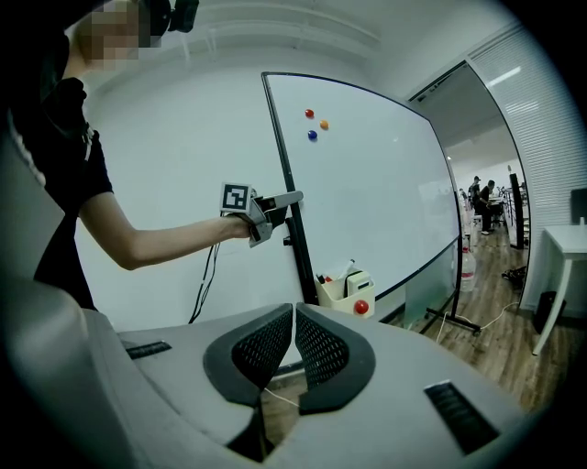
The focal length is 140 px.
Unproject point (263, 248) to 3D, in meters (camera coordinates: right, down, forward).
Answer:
(-0.190, 0.091, 0.855)

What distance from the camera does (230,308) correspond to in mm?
796

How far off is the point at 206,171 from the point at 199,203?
0.220 meters

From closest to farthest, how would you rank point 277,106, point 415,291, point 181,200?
point 277,106, point 181,200, point 415,291

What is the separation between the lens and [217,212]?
79.7 centimetres

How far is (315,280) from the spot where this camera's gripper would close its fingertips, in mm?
237

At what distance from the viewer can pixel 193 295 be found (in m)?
0.747

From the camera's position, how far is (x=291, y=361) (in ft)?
2.934

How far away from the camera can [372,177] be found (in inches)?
15.66

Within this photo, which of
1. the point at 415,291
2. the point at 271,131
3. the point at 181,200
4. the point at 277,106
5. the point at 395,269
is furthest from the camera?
the point at 415,291

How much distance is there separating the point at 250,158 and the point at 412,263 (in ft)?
3.492

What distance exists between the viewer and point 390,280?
0.416 meters

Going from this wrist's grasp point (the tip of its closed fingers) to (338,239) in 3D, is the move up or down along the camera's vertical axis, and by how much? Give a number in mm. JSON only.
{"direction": "up", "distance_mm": 39}

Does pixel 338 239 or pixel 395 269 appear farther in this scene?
pixel 395 269

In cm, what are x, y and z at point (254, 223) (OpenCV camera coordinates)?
(-9.1, -2.4, 31.0)

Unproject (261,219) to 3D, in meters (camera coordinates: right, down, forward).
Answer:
(-0.074, -0.034, 0.311)

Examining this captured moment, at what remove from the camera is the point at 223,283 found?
0.794 metres

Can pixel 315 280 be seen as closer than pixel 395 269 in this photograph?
Yes

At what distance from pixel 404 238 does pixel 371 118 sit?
486 mm

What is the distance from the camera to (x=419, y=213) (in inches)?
18.72

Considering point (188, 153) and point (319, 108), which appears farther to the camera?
point (188, 153)

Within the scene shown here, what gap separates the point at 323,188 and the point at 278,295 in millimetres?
764

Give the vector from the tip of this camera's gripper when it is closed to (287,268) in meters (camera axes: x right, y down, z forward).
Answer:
(-0.036, 0.173, 0.780)

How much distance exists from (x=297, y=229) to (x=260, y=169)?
723mm

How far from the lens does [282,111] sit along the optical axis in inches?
12.44

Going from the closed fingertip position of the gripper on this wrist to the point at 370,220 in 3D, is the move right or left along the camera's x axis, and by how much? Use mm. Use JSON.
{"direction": "right", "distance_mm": 237}

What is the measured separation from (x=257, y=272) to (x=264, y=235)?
586 mm
